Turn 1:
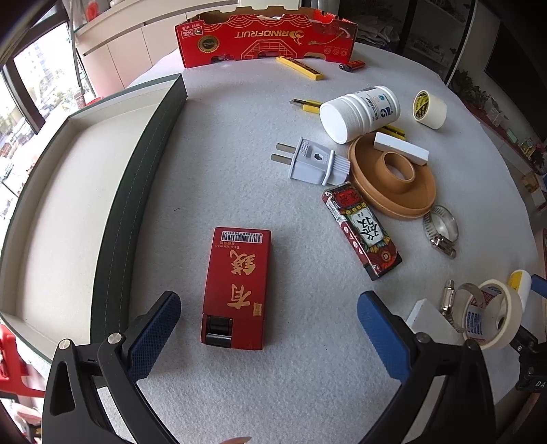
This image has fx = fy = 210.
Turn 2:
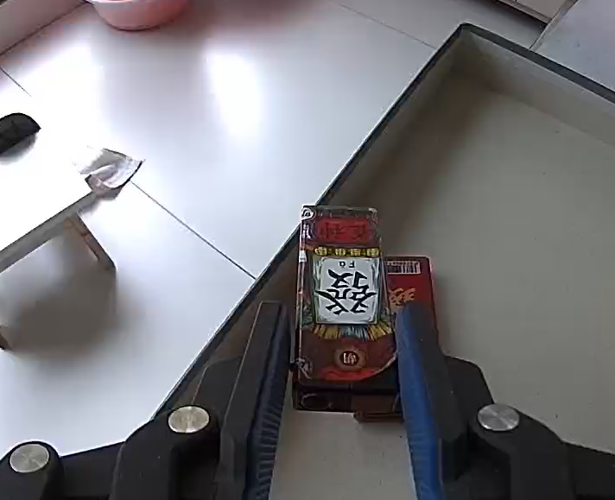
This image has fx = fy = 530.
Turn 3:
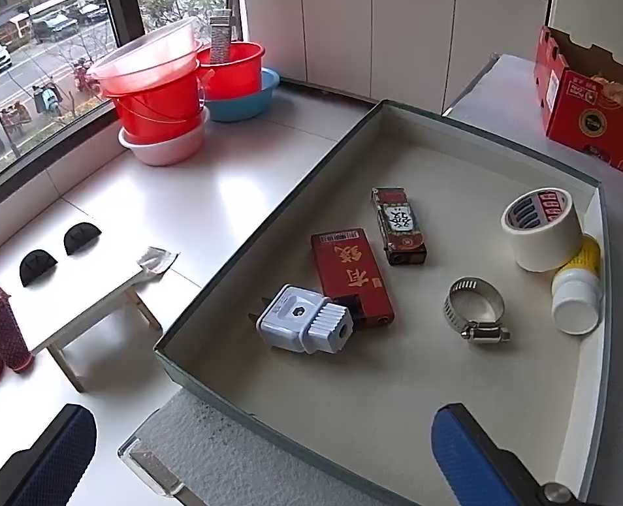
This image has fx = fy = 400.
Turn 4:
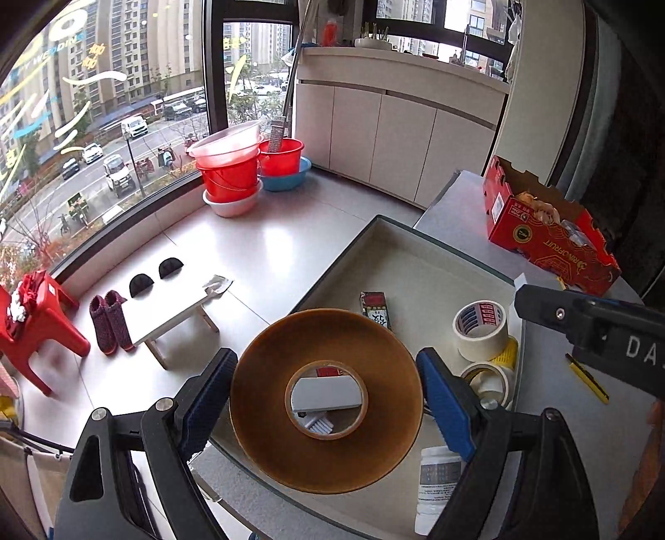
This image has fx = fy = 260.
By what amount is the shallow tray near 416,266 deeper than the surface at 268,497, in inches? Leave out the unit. 6
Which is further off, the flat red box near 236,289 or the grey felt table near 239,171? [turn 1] grey felt table
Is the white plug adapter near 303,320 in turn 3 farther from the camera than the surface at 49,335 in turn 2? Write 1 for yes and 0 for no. 0
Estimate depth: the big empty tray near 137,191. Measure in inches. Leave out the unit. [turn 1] 5
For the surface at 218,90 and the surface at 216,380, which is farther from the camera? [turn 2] surface at 218,90
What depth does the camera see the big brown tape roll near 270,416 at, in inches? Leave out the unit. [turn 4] 4
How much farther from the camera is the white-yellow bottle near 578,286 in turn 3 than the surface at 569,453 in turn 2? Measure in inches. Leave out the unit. 5
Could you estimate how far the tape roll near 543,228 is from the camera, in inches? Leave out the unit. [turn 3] 8
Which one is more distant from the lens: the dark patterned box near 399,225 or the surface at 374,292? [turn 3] dark patterned box near 399,225
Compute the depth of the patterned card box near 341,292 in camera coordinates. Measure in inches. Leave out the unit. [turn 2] 5
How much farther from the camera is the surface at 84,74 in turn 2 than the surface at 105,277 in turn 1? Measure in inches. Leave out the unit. 40
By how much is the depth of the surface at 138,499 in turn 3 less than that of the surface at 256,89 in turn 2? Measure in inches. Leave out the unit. 20
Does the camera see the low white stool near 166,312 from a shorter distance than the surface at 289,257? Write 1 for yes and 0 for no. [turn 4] 1
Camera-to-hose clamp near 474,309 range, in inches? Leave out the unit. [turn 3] 9
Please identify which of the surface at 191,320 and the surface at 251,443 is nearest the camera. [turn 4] surface at 251,443
